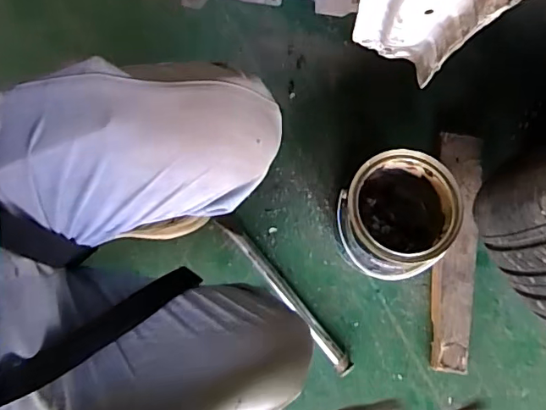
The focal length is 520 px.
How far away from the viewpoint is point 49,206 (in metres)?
0.49

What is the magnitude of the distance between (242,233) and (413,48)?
473 mm

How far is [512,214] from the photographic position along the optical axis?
52.3 centimetres

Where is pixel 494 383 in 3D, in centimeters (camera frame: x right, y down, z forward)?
(34.1, 27.4, 78.5)

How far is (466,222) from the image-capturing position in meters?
0.82

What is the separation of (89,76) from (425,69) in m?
0.29

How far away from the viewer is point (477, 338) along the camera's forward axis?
0.81 meters

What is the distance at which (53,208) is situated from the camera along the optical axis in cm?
49.2

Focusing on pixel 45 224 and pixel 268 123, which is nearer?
pixel 268 123

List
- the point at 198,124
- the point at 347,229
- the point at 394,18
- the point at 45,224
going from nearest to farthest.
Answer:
the point at 394,18 → the point at 198,124 → the point at 45,224 → the point at 347,229

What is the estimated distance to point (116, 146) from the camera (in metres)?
0.45

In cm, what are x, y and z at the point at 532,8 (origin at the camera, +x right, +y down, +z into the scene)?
(41.6, -31.5, 81.9)

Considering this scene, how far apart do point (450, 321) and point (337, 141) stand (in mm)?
348

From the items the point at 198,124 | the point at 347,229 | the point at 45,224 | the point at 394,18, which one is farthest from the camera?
the point at 347,229

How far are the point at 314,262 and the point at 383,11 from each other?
1.631ft

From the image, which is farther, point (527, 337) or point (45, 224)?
point (527, 337)

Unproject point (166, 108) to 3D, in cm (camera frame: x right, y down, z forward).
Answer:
(-9.1, -8.3, 44.4)

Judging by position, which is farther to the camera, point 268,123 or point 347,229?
point 347,229

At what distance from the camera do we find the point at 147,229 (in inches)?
31.63

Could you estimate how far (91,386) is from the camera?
0.48 meters

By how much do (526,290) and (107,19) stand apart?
0.84m

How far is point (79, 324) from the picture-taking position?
0.50 meters

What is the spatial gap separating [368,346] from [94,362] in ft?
1.51
